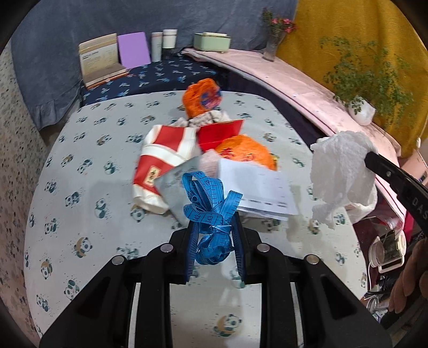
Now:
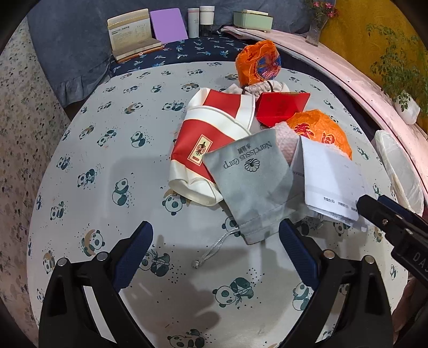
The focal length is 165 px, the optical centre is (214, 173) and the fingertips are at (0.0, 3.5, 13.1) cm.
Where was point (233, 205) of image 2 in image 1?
[175, 212]
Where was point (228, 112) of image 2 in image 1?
[171, 147]
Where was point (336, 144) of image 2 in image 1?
[256, 160]
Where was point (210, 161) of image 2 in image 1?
[158, 183]
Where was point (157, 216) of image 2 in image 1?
[127, 223]
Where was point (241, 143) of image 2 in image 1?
[177, 169]
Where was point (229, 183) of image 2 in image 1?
[171, 197]
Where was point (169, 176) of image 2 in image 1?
[133, 195]
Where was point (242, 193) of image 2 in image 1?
[180, 203]
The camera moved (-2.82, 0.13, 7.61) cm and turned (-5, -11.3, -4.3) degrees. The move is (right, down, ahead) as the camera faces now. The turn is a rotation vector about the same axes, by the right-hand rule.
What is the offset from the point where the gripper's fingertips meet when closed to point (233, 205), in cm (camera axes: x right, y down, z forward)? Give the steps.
In image 1: (175, 212)
Lens distortion: too large to triangulate
Estimated depth ≈ 14.5 cm
Right of the camera = (x - centre x) * depth / focal length = (233 - 214) * 14.5 / 165 = 1.7 cm
Down from the camera = (y - centre y) * depth / focal length = (205 - 173) * 14.5 / 165 = 2.8 cm
Offset = (right, down, depth) - fingertips = (1.7, 2.8, 14.5) - (0.0, 3.5, 13.1) = (1.7, -0.7, 1.4) cm
Between the fingers? no
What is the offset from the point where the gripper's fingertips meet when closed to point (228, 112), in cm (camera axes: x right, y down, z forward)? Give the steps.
In image 1: (171, 147)
Lens distortion: too large to triangulate
Estimated depth ≈ 19.1 cm
Right of the camera ≈ 1.6 cm
Down from the camera ≈ -7.5 cm
Offset = (right, down, depth) - fingertips = (1.6, -7.5, 19.1) - (0.0, 3.5, 13.1) = (1.6, -11.0, 6.0) cm
Between the fingers? no
